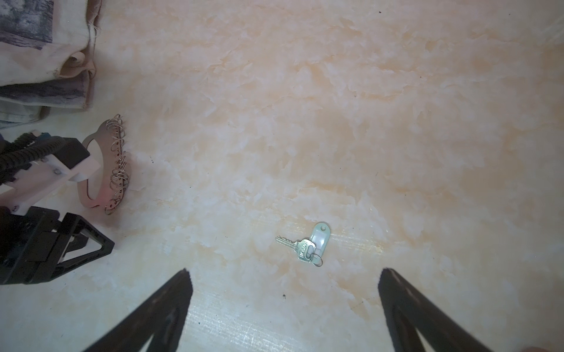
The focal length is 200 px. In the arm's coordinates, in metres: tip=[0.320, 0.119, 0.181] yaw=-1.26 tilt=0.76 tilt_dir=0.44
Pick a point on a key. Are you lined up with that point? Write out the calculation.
Key: at (300, 248)
Where the gripper would land if lowered vertically: (300, 251)
Gap right in the picture: about 0.000 m
Gap up in the picture: about 0.004 m
Picture right, in the arm's axes = (cos(yaw), sin(yaw)) = (cos(-1.26), sin(-1.26)) = (0.306, -0.952)
Picture up, in the arm's axes = (-sin(yaw), cos(yaw)) = (0.952, 0.306)
Move = gap right * picture right + gap up * picture up = 0.000 * (0.306, -0.952) + 0.004 * (0.952, 0.306) = (0.004, 0.001) m
Goal = tip + move = (0.320, 0.119) + (0.004, 0.001) = (0.324, 0.120) m
Distance to move = sqrt(0.004^2 + 0.001^2) = 0.004 m
Lined up (within 0.02 m)? 0.004 < 0.02, so yes
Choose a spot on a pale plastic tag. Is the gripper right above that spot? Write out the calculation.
Pale plastic tag: at (320, 237)
Where the gripper would land if lowered vertically: (300, 251)
Gap right in the picture: about 0.027 m
Gap up in the picture: about 0.016 m
Picture right, in the arm's axes = (cos(yaw), sin(yaw)) = (cos(-1.26), sin(-1.26)) = (0.306, -0.952)
Picture up, in the arm's axes = (-sin(yaw), cos(yaw)) = (0.952, 0.306)
Move = gap right * picture right + gap up * picture up = 0.027 * (0.306, -0.952) + 0.016 * (0.952, 0.306) = (0.023, -0.021) m
Goal = tip + move = (0.320, 0.119) + (0.023, -0.021) = (0.343, 0.098) m
Distance to move = sqrt(0.023^2 + (-0.021)^2) = 0.031 m
Lined up (within 0.02 m)? 0.031 >= 0.02, so no
